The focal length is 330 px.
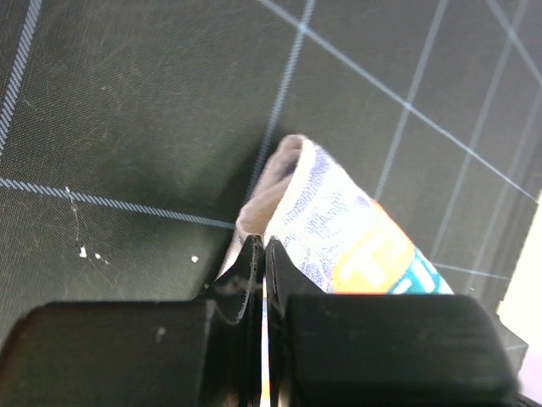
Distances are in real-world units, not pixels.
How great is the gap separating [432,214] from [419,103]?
100 mm

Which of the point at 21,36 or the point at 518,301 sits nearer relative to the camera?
the point at 21,36

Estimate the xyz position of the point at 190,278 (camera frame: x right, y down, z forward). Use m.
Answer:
(-0.041, 0.037, 0.168)

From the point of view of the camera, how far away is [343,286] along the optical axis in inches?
7.52

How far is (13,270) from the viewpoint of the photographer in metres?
0.124

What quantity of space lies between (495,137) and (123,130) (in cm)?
33.8

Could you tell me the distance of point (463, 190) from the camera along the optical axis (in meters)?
0.310

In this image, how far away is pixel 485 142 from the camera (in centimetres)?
31.2

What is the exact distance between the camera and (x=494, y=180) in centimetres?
34.3

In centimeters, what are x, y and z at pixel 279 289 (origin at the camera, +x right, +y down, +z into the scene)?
(0.2, 2.2, 8.7)

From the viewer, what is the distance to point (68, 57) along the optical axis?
0.386 ft

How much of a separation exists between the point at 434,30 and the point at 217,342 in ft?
0.866

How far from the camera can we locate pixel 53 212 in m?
0.127

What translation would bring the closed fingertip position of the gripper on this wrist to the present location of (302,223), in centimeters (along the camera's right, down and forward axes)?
(1.9, -0.9, 1.6)

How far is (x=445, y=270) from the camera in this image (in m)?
0.328

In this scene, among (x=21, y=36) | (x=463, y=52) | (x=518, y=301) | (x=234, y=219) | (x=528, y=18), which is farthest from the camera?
(x=518, y=301)

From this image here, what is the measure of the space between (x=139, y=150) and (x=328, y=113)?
0.354 feet

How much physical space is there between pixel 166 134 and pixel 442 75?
0.213m

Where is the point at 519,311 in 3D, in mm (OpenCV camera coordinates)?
(319, 137, 423)

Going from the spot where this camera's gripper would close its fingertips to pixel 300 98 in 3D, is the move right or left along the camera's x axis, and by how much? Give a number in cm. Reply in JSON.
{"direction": "right", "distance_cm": 1.9}

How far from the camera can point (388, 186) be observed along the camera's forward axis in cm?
24.2

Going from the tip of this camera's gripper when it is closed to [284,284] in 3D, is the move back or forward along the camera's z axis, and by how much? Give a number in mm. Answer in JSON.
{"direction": "back", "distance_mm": 59}

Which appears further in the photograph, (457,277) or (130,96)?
(457,277)

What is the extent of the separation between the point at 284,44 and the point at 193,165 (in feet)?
0.251

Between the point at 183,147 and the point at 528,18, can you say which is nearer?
the point at 183,147

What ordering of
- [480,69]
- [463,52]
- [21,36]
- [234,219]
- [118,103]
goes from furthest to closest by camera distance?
1. [480,69]
2. [463,52]
3. [234,219]
4. [118,103]
5. [21,36]

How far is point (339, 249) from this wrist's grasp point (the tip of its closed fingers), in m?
0.055
